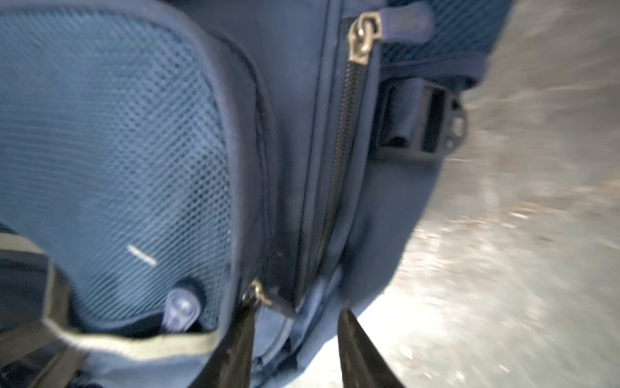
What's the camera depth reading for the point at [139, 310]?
Approximately 80 mm.
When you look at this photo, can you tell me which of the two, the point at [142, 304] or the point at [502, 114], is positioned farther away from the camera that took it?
The point at [502, 114].
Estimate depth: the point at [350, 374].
Approximately 76 mm.
